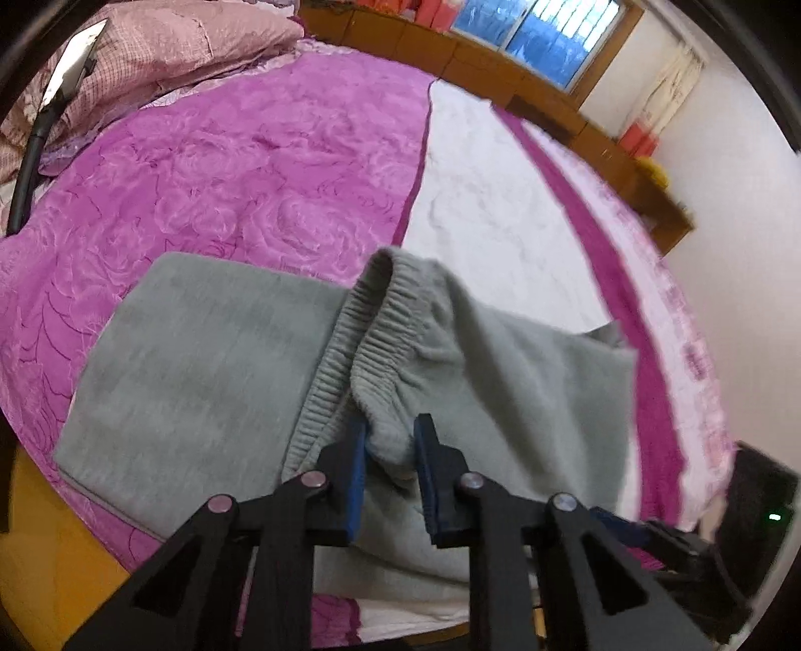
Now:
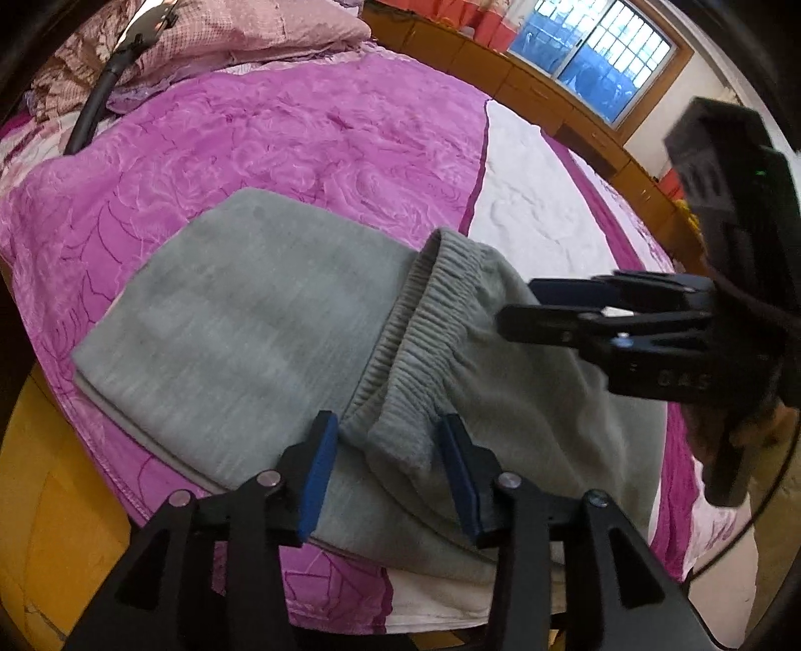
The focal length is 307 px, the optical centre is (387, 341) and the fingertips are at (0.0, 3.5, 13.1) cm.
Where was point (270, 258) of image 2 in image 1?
[192, 330]
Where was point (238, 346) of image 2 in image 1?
[178, 425]
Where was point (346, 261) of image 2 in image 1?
[265, 316]
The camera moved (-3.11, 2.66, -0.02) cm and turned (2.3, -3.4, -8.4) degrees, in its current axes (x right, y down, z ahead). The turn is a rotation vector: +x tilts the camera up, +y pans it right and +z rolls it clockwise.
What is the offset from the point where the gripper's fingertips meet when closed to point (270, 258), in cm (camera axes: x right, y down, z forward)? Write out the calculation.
Same point in image 1: (192, 330)
Lens distortion: large, but it has little effect on this depth
Without the rotation = (192, 330) rotated by (-2.3, 3.4, 8.4) degrees = (220, 316)
Disparity in y = 316 − 258 = 58 px
Pixels from centre = 316 − 341 = -25 px
Depth = (focal length × move down − pixels from centre × move ahead) ÷ disparity = (307 × 2.66 − (-25) × (-0.02)) ÷ 58 = (816.62 − 0.5) ÷ 58 = 816.12 ÷ 58 = 14.1 cm
Right of the camera ≈ -5.8 cm
Down from the camera ≈ -4.2 cm
From the fingertips = (right, down, depth) − fingertips = (-5.8, -4.2, 14.1) − (0.0, 3.5, 13.1) = (-5.8, -7.7, 1.0) cm
Between the fingers? no
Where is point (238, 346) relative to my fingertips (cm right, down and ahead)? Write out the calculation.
Same point in image 1: (178, 425)
Lens distortion: too large to triangulate
Depth by eye ≈ 11.3 cm
Right of the camera ≈ -6.0 cm
Down from the camera ≈ 0.2 cm
From the fingertips = (right, down, depth) − fingertips = (-6.0, 0.2, 11.3) − (0.0, 3.5, 13.1) = (-6.0, -3.3, -1.8) cm
Between the fingers? no
